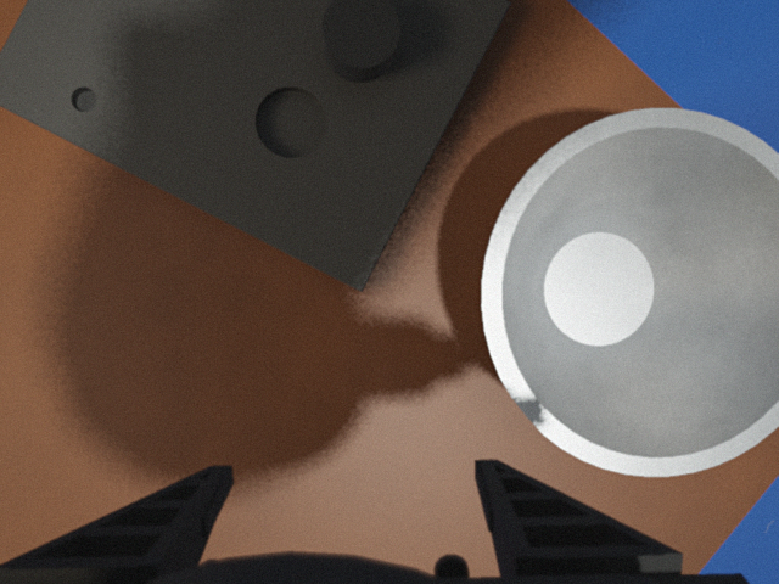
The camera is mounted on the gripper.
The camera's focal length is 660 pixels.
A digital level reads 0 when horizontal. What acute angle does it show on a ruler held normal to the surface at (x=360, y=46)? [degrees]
90°

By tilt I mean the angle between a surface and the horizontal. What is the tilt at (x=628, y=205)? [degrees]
58°

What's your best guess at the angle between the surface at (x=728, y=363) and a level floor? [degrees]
59°

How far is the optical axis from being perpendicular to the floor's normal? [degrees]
85°

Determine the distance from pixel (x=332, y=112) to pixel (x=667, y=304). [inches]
5 inches

